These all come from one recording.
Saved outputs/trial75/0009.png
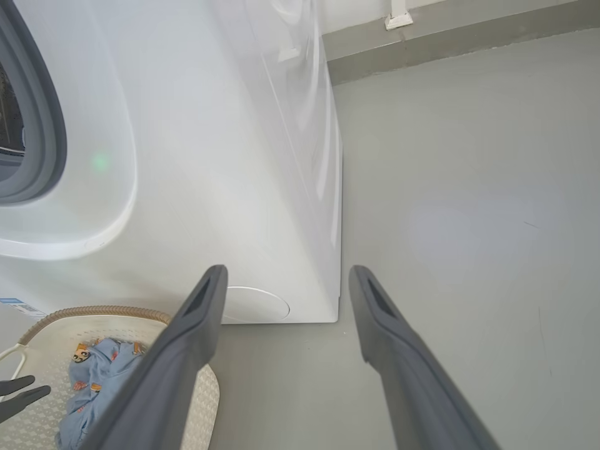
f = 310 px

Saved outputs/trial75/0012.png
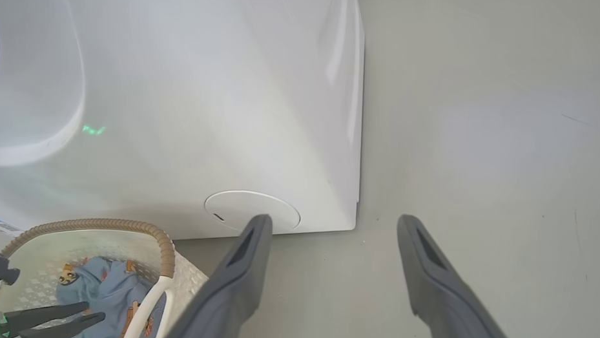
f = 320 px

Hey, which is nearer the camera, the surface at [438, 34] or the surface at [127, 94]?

surface at [127, 94]

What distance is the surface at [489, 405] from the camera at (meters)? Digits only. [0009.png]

0.315

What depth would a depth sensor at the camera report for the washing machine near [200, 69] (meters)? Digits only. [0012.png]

0.202

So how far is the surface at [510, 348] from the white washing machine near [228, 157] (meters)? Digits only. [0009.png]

0.360

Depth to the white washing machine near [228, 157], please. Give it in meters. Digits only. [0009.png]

0.197

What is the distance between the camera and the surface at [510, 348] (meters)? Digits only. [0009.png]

0.345

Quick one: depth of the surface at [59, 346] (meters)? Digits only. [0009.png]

0.401

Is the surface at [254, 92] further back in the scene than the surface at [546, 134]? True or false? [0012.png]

False

